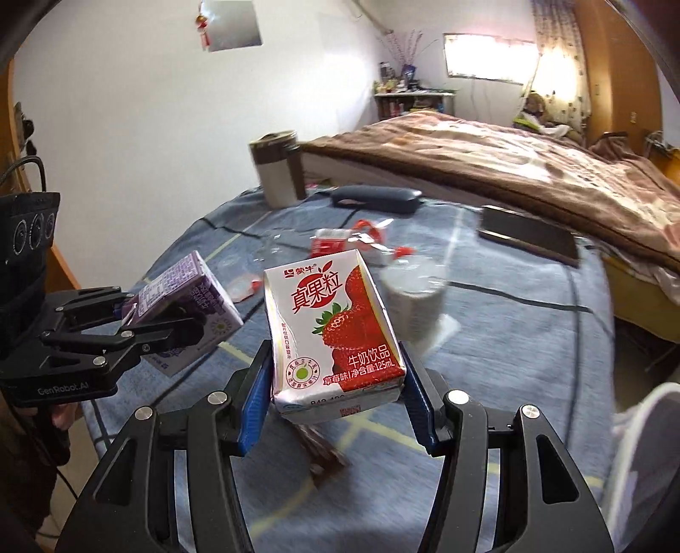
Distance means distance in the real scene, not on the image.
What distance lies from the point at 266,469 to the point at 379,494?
0.254 ft

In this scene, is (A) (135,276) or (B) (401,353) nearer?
(B) (401,353)

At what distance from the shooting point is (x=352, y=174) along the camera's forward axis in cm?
72.8

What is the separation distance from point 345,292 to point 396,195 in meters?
0.301

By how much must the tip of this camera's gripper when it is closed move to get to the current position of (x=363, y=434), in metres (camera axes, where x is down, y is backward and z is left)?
(0.066, -0.026, -0.019)

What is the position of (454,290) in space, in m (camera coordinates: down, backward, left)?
(0.008, -0.240, -0.120)

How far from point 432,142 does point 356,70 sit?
1585 mm

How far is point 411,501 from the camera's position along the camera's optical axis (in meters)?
0.112

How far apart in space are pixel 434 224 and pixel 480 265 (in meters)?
0.099

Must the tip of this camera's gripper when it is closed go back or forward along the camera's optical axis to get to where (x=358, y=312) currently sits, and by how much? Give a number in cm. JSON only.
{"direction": "back", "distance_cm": 2.1}

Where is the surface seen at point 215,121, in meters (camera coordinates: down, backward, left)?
(-0.869, -1.118, 0.635)

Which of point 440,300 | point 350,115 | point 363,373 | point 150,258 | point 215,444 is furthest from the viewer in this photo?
point 350,115

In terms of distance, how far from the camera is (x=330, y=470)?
0.129 meters

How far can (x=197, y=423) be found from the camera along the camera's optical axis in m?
0.062

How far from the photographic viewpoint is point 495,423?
63mm

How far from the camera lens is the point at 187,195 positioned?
1.162 m

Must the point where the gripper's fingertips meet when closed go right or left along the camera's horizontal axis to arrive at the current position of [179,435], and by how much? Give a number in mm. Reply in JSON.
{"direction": "left", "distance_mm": 49}

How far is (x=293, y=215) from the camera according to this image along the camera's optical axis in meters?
0.418

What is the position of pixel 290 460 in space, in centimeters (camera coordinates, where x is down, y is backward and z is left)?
(12.1, -14.7, 2.9)

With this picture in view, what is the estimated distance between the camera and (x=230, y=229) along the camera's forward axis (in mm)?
424

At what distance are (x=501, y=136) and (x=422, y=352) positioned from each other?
58.39 inches

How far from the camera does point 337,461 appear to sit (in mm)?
132

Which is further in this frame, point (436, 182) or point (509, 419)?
point (436, 182)

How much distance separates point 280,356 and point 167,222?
1352 mm

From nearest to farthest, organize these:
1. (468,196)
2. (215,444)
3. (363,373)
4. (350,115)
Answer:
1. (215,444)
2. (363,373)
3. (468,196)
4. (350,115)

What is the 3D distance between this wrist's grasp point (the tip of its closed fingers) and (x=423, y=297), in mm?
74

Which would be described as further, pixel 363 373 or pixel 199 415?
pixel 363 373
